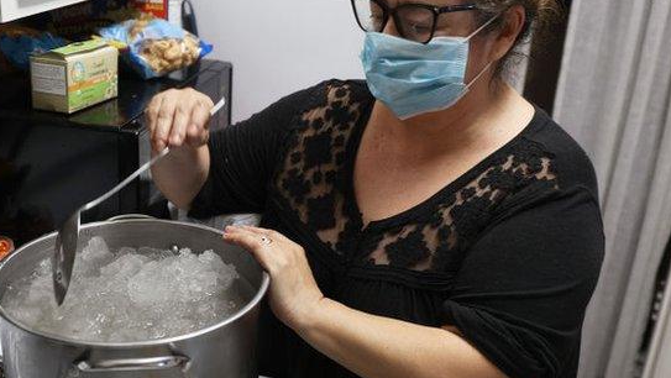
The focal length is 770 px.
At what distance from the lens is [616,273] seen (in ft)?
7.83

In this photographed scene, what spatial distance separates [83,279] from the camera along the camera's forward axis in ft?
2.91

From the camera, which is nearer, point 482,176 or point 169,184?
point 482,176

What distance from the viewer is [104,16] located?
1609mm

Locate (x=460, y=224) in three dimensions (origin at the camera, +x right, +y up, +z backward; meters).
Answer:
(0.16, -0.05, -1.04)

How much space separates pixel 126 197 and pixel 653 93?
1.51m

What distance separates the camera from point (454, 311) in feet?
3.19

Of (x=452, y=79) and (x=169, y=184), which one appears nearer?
(x=452, y=79)

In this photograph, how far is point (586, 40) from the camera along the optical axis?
7.06 ft

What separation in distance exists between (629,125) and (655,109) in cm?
8

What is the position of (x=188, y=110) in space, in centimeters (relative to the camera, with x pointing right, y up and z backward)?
(-22, 12, -117)

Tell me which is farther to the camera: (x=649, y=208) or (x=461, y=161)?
(x=649, y=208)

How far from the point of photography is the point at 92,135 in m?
1.27

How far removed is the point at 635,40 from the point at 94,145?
1.49 meters

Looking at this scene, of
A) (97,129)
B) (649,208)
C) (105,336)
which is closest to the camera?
(105,336)

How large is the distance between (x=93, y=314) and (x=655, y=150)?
6.06 ft

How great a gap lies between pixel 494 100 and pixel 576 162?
0.47ft

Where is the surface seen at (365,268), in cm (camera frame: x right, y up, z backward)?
(4, -11, -108)

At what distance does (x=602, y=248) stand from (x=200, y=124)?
0.59 m

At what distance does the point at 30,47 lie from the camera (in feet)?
4.65

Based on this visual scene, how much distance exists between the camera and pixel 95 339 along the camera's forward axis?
2.57 ft

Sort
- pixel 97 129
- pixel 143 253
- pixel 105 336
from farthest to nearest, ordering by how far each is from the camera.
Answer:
pixel 97 129 → pixel 143 253 → pixel 105 336

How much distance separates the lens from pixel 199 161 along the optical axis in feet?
4.17
